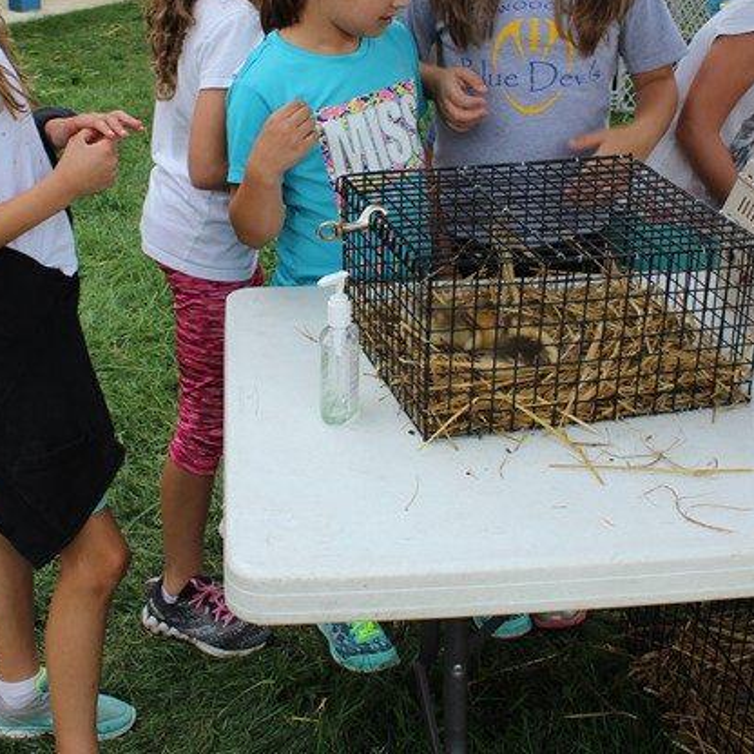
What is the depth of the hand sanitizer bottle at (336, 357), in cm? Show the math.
Opposite edges: (337, 271), (339, 424)
Real size ≈ 21.6 cm
Apparent size = √((339 − 337)² + (424 − 271)²) = 153 px
Focal length ≈ 1320 px
Depth = focal length × real size / apparent size = 1320 × 21.6 / 153 = 186.4 cm
